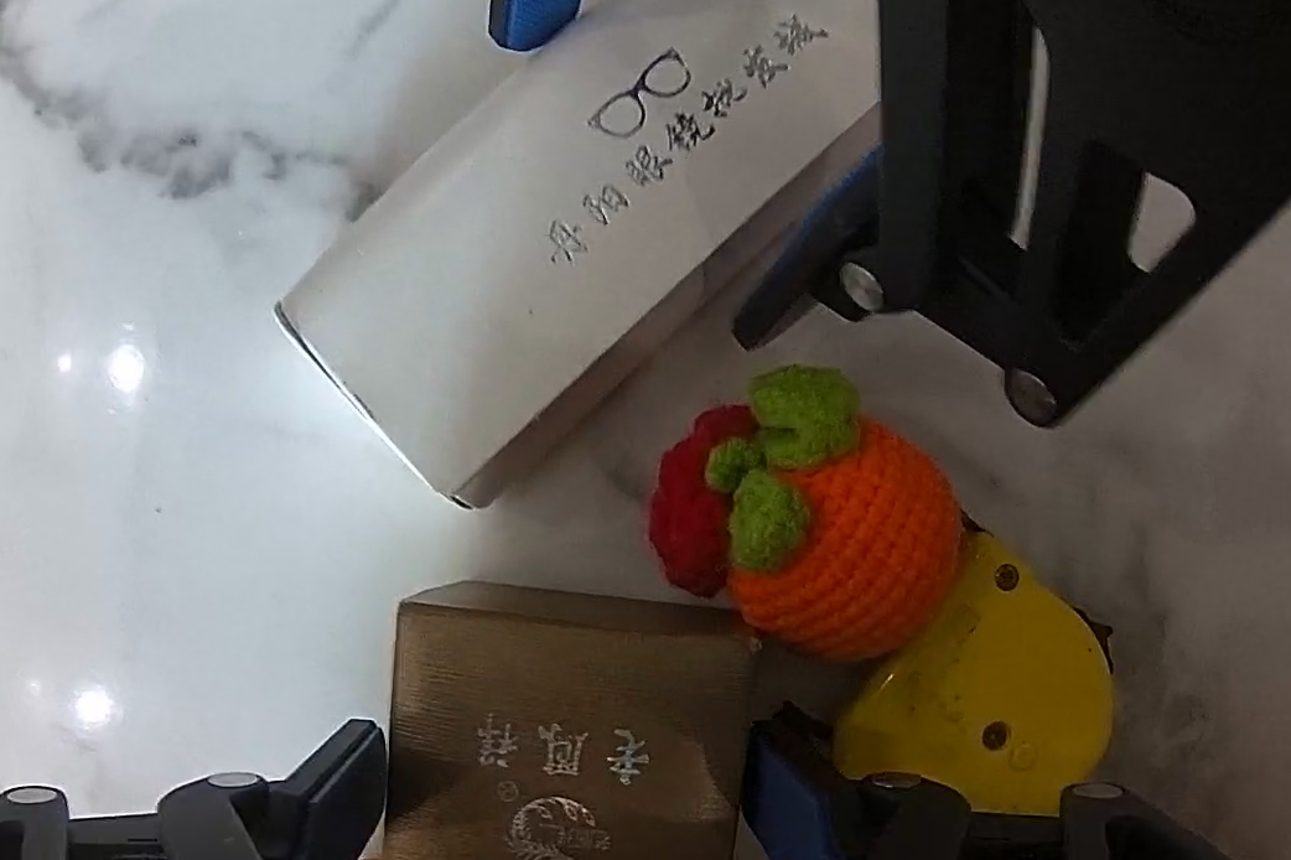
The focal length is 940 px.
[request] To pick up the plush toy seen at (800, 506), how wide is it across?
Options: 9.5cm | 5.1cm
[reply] 5.1cm
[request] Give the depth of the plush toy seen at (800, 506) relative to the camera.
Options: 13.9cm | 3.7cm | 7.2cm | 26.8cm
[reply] 13.9cm
